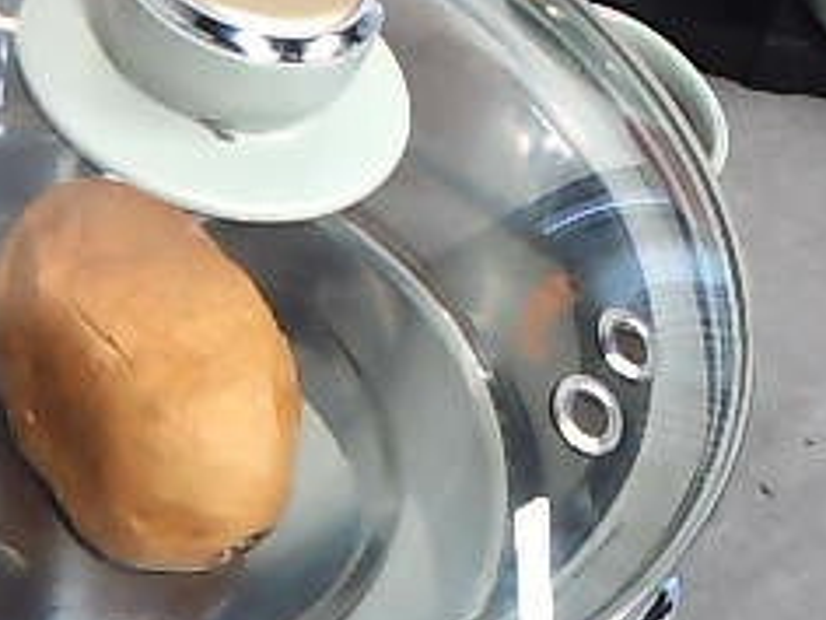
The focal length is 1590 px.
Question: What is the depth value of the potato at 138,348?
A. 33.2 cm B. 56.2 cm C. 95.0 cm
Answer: A. 33.2 cm

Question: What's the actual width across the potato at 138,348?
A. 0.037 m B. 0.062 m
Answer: B. 0.062 m

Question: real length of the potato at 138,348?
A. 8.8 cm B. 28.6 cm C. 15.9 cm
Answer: A. 8.8 cm

